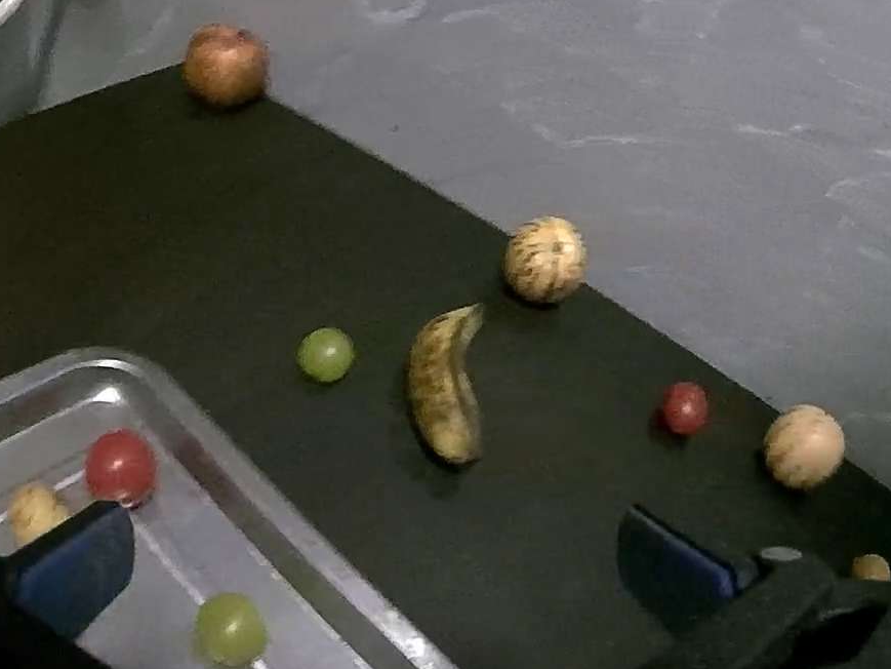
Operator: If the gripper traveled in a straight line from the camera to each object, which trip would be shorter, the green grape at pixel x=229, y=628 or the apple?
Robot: The green grape
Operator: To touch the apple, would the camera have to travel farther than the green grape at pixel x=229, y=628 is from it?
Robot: Yes
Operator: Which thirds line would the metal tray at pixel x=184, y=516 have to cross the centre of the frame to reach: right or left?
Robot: Right
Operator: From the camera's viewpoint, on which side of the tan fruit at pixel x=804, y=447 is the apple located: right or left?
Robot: Left
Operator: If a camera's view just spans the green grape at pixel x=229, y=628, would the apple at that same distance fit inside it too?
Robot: No
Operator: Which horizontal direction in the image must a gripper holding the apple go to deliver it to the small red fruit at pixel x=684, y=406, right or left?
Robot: Right
